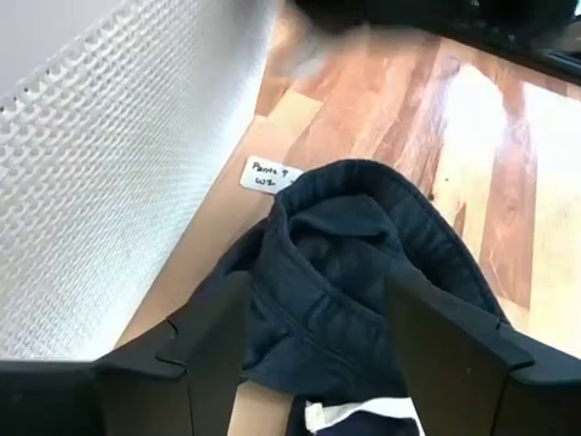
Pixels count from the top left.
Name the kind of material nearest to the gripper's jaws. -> dark fabric
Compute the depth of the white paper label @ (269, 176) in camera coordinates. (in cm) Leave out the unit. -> 34.3
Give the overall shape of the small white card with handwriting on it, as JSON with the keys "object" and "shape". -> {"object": "white card", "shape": "rectangle"}
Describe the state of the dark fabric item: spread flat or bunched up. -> bunched up
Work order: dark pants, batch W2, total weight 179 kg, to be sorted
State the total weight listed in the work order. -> 179 kg
